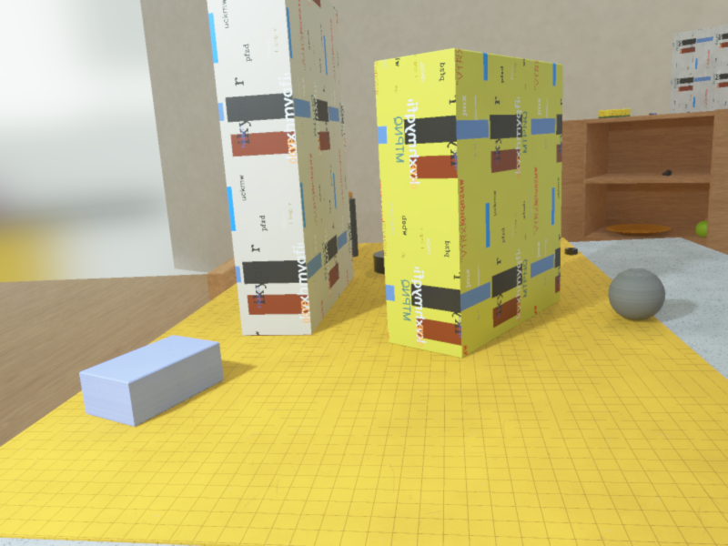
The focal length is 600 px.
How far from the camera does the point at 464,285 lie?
15.53 inches

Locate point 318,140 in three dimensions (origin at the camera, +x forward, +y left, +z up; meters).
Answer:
(0.507, 0.039, 0.112)

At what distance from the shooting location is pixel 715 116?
177.4cm

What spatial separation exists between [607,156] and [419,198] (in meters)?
2.311

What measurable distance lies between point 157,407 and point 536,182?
0.316 meters

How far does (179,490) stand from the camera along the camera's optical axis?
10.43 inches

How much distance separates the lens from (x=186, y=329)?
503mm

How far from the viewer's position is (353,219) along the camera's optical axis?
0.770 meters

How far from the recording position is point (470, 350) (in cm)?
40.8

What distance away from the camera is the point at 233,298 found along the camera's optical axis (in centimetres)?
59.8

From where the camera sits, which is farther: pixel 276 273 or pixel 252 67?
pixel 276 273

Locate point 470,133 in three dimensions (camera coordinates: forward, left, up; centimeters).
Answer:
(38.3, -6.8, 8.9)

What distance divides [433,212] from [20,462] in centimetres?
27.1

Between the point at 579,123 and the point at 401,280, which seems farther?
the point at 579,123

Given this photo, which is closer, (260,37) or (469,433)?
(469,433)

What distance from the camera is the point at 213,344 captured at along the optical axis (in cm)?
37.8

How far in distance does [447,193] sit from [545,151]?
134mm
